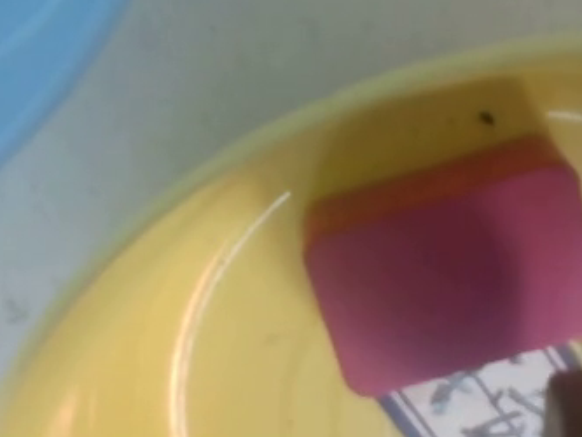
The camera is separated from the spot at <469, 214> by 0.118 m.
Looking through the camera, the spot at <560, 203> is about 0.117 m away.
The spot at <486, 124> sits 0.126 m from the camera.
